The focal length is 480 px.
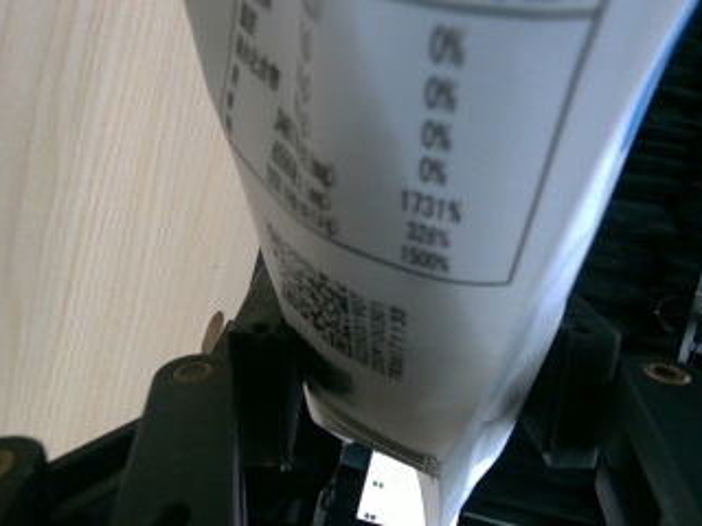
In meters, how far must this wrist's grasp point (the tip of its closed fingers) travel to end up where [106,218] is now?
0.18

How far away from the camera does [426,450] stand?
8.6 cm

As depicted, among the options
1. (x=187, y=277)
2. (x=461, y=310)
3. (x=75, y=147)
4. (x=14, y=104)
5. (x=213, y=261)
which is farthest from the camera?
(x=213, y=261)

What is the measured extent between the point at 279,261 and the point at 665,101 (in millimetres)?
2612

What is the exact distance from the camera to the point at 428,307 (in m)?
0.06

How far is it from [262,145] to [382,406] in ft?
0.16

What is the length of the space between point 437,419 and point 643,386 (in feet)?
0.10

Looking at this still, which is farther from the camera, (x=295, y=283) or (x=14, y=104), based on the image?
(x=14, y=104)

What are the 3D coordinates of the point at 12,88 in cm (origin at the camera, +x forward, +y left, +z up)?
(16.5, 11.7, 6.0)

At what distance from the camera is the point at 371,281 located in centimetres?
6.2

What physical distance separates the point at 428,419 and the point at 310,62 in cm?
5.9

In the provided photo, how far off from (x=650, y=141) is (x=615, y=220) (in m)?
0.38

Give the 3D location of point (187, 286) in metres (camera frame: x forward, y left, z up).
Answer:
(0.352, 0.120, -0.017)

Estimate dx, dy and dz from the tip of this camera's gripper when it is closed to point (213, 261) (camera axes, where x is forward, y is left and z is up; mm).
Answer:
(280, 122, 7)

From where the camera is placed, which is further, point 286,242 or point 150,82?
point 150,82

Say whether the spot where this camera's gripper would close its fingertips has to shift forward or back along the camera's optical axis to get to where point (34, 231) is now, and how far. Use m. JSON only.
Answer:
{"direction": "forward", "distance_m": 0.078}

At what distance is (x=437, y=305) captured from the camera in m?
0.06

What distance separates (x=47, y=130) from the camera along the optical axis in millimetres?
185

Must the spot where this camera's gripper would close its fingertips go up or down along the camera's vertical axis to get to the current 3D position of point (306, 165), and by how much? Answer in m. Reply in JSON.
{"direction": "up", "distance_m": 0.018}

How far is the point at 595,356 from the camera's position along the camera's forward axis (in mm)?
76

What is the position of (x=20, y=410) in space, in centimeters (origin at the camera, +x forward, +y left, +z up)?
(20.7, 14.3, -6.4)

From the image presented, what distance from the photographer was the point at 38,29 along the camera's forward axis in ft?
0.56

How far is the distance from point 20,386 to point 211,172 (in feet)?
0.62

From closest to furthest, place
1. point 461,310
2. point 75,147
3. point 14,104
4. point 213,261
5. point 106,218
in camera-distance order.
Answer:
1. point 461,310
2. point 14,104
3. point 75,147
4. point 106,218
5. point 213,261

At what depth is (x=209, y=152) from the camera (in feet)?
1.09

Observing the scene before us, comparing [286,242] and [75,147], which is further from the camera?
[75,147]

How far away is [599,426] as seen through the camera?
3.05 inches
